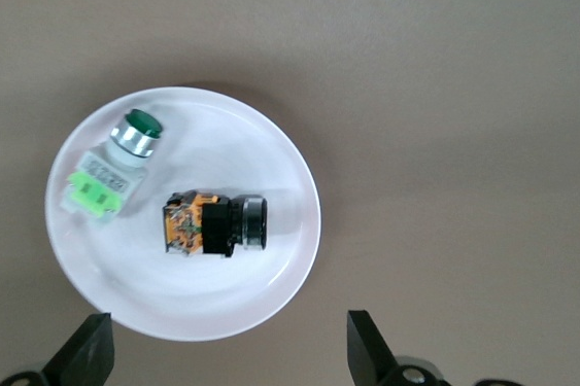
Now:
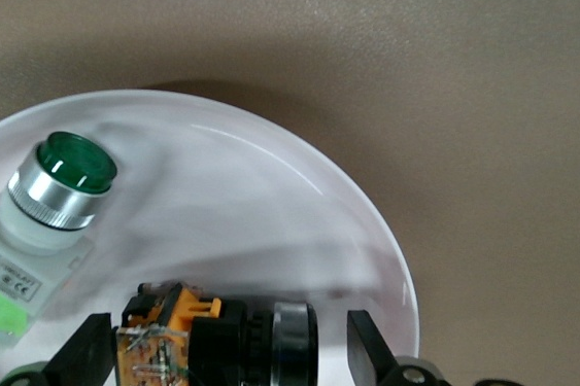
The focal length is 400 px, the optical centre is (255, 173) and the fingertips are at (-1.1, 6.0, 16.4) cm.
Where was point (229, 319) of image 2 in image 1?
[221, 203]
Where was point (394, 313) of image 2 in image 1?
[307, 204]
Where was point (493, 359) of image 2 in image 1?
[369, 232]
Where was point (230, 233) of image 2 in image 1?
[220, 162]
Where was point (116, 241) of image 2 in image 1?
[161, 168]
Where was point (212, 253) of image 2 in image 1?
[212, 173]
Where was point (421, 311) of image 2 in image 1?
[326, 207]
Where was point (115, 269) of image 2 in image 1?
[160, 184]
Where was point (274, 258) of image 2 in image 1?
[245, 175]
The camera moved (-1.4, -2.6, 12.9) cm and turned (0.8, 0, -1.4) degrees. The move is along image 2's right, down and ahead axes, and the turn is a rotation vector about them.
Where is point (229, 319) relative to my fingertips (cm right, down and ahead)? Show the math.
Same point in image 1: (221, 203)
Lens distortion: small
Without the rotation = (221, 203) rotated by (-0.8, 0, 1.4) degrees = (220, 208)
Shift in y = 208 - 319 = -111 px
Pixels from centre = 208 - 173 = 35 px
Depth = (focal length * move down - pixels from centre * move ahead) / shift = (400 * (-2.6) - 35 * 12.9) / (-111) = (-1040 - 451.5) / (-111) = -1491.5 / (-111) = 13.4 cm
Right of the camera = (x - centre x) * depth / focal length = (229 - 255) * 13.4 / 400 = -0.9 cm
Down from the camera = (y - centre y) * depth / focal length = (319 - 173) * 13.4 / 400 = 4.9 cm
From the fingertips = (right, down, depth) - fingertips = (-0.9, 4.9, 13.4) - (-1.1, 6.0, 16.4) = (0.2, -1.1, -3.0) cm
Between the fingers? maybe
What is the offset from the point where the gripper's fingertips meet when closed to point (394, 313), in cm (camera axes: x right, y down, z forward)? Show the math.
Same point in image 1: (307, 204)
Lens distortion: small
Without the rotation = (307, 204) rotated by (-0.8, 0, 1.4) degrees = (306, 211)
Shift in y = 211 - 313 = -102 px
Pixels from centre = 211 - 173 = 38 px
Depth = (focal length * move down - pixels from centre * move ahead) / shift = (400 * (-2.6) - 38 * 12.9) / (-102) = (-1040 - 490.2) / (-102) = -1530.2 / (-102) = 15.0 cm
Right of the camera = (x - centre x) * depth / focal length = (394 - 255) * 15.0 / 400 = 5.2 cm
Down from the camera = (y - centre y) * depth / focal length = (313 - 173) * 15.0 / 400 = 5.2 cm
From the fingertips = (right, down, depth) - fingertips = (5.2, 5.2, 15.0) - (-1.1, 6.0, 16.4) = (6.3, -0.8, -1.4) cm
Between the fingers? no
